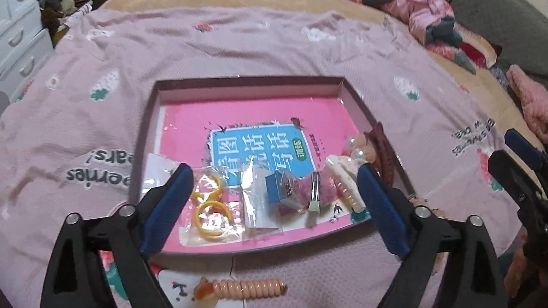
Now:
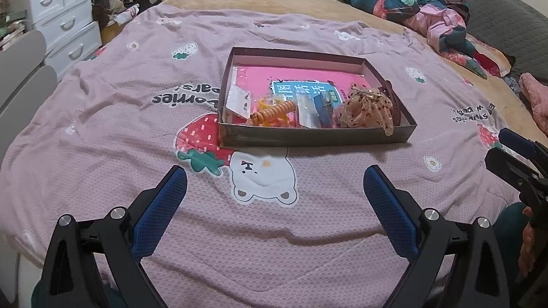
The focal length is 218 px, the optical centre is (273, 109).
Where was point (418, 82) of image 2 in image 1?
[410, 101]
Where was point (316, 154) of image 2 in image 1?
[273, 264]
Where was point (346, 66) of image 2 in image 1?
[317, 90]
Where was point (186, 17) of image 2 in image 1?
[121, 23]
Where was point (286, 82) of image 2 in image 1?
[231, 130]
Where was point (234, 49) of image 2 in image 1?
[157, 84]
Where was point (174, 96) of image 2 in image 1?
[85, 172]
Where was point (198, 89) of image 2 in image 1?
[113, 159]
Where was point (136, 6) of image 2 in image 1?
[89, 3]
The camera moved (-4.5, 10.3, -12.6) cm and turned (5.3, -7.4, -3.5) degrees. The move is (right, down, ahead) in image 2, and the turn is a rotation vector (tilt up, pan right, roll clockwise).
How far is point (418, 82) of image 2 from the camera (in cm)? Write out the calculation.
In image 1: (410, 101)
Lens distortion: too large to triangulate
Estimated depth ~ 46.4 cm
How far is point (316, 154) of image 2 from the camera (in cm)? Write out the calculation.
In image 1: (273, 264)
Lens distortion: too large to triangulate
Estimated depth ~ 27.9 cm
